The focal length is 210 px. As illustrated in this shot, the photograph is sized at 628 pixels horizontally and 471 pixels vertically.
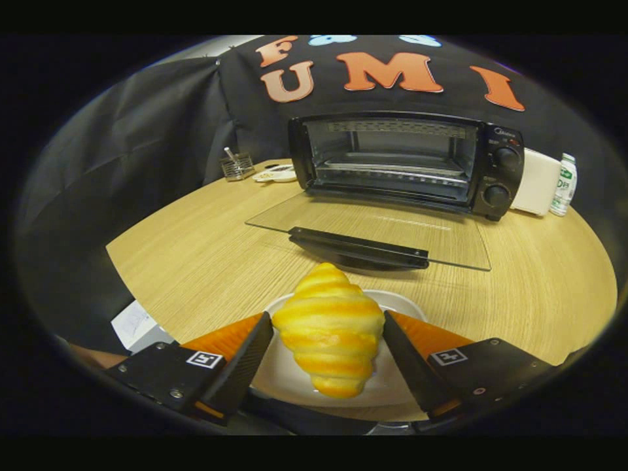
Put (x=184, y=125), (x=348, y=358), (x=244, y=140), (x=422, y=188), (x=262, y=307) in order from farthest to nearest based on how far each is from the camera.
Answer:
(x=244, y=140) → (x=184, y=125) → (x=422, y=188) → (x=262, y=307) → (x=348, y=358)

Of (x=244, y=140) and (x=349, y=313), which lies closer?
(x=349, y=313)

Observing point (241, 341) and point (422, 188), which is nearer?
point (241, 341)

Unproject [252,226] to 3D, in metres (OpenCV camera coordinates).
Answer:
(-0.108, -0.018, 0.365)

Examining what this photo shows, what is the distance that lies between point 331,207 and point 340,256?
18.3 cm

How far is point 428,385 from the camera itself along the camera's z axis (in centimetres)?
5.5

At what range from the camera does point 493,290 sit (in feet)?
0.54

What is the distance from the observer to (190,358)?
0.07 metres

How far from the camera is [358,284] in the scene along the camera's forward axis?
21.6 centimetres

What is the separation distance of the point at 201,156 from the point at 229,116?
0.31 m

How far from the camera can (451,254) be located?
0.23 metres

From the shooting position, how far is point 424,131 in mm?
255

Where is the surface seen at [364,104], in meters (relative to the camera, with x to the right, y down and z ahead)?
(0.196, -0.626, 0.716)

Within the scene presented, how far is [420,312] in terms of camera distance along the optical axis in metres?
0.15

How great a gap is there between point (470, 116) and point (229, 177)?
942 millimetres

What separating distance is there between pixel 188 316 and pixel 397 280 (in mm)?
246

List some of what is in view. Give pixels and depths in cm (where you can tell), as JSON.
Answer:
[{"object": "white box", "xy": [536, 182]}, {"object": "black toaster oven", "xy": [494, 163], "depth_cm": 18.9}, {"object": "yellow croissant", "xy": [329, 327], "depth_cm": 10.7}, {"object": "round wooden table", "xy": [197, 255], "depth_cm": 31.7}, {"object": "small bottle", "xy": [564, 184]}, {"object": "small dish", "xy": [275, 173], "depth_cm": 62.2}]

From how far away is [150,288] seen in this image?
258mm
